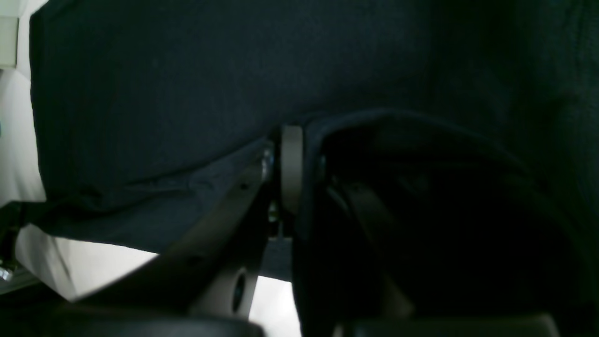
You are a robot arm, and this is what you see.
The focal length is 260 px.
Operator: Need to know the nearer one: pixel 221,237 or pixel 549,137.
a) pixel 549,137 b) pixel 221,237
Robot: b) pixel 221,237
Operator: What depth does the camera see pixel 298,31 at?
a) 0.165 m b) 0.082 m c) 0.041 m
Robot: a) 0.165 m
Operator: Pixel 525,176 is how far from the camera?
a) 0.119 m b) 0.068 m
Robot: a) 0.119 m
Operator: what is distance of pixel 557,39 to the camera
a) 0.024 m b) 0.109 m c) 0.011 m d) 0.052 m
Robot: b) 0.109 m
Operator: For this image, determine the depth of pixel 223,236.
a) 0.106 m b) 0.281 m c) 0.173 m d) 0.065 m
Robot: d) 0.065 m
